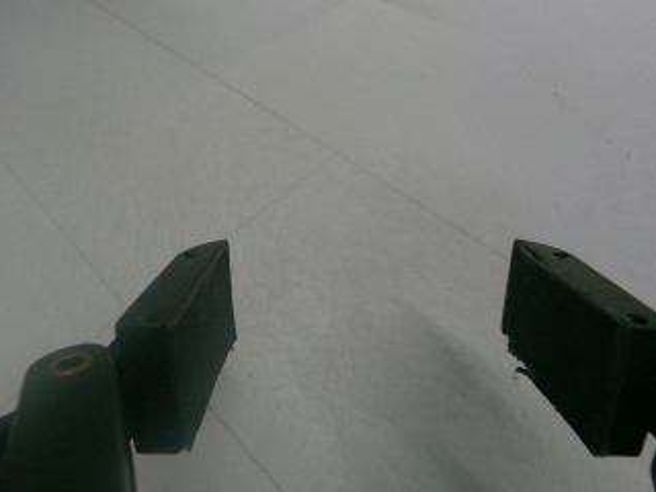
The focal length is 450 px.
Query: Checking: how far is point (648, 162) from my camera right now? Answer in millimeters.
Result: 165 millimeters
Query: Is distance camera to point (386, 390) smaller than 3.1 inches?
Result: no
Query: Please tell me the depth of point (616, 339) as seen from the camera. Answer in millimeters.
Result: 66 millimeters
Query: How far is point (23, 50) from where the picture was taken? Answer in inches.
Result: 9.2 inches
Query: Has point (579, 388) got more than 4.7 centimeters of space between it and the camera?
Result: yes
